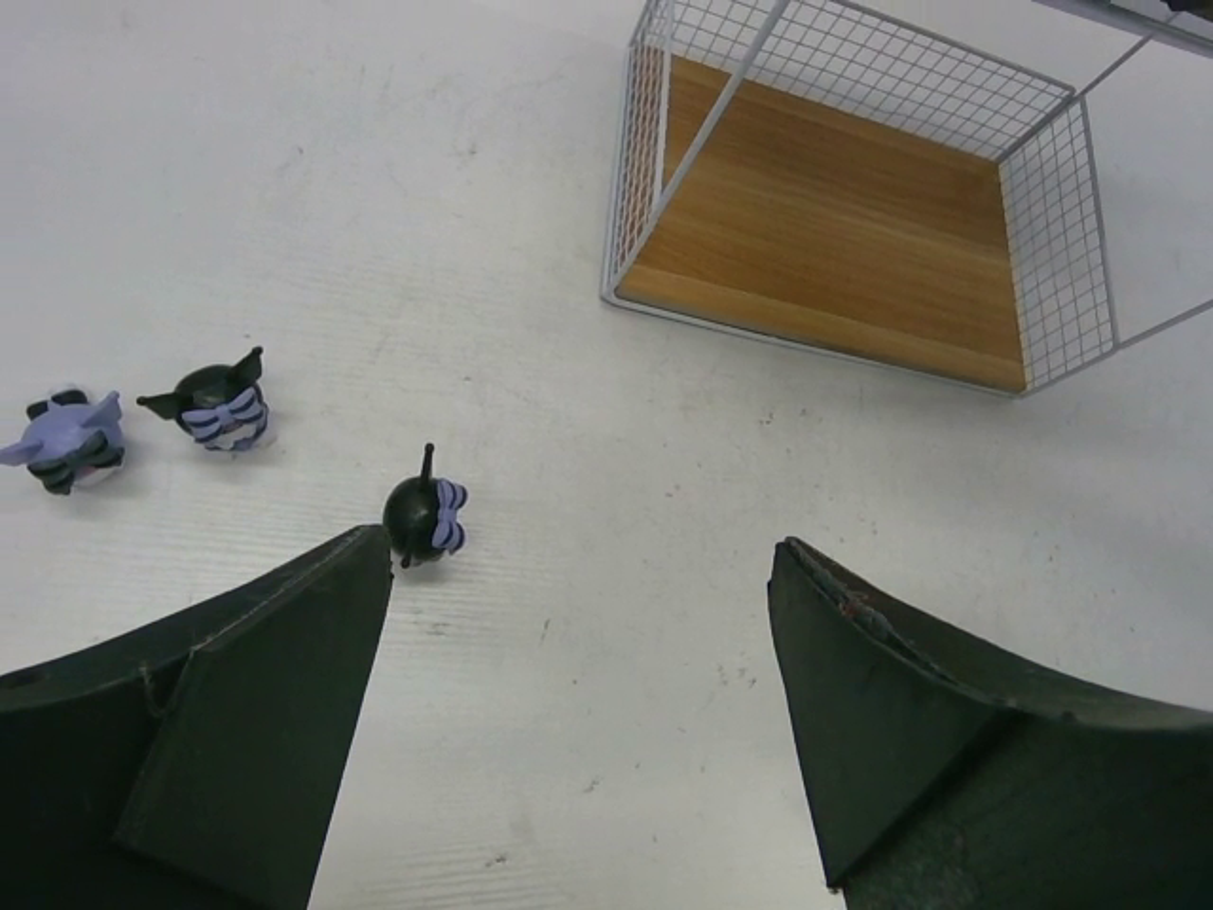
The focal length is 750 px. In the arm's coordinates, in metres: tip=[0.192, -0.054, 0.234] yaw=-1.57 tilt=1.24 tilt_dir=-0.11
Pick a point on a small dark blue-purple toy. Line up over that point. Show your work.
Small dark blue-purple toy: at (69, 446)
Going straight down, the gripper lands at: (455, 646)
Error right in the picture ≈ -0.164 m
Error up in the picture ≈ 0.068 m
Picture right, in the arm's axes = (cos(yaw), sin(yaw)) = (cos(-1.57), sin(-1.57)) = (0.001, -1.000)
Picture up, in the arm's axes = (-sin(yaw), cos(yaw)) = (1.000, 0.001)
Move = error right × picture right + error up × picture up = -0.164 × (0.001, -1.000) + 0.068 × (1.000, 0.001) = (0.068, 0.164) m
Target = tip + move = (0.192, -0.054) + (0.068, 0.164) = (0.260, 0.110) m
Distance to move = √(0.068² + 0.164²) = 0.178 m
Lined up already (within 0.02 m)? 0.178 ≥ 0.02, so no
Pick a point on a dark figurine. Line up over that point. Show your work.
Dark figurine: at (423, 507)
Going straight down, the gripper lands at: (455, 646)
Error right in the picture ≈ -0.023 m
Error up in the picture ≈ 0.052 m
Picture right, in the arm's axes = (cos(yaw), sin(yaw)) = (cos(-1.57), sin(-1.57)) = (0.001, -1.000)
Picture up, in the arm's axes = (-sin(yaw), cos(yaw)) = (1.000, 0.001)
Move = error right × picture right + error up × picture up = -0.023 × (0.001, -1.000) + 0.052 × (1.000, 0.001) = (0.052, 0.023) m
Target = tip + move = (0.192, -0.054) + (0.052, 0.023) = (0.244, -0.031) m
Distance to move = √(0.052² + 0.023²) = 0.057 m
Lined up already (within 0.02 m)? 0.057 ≥ 0.02, so no
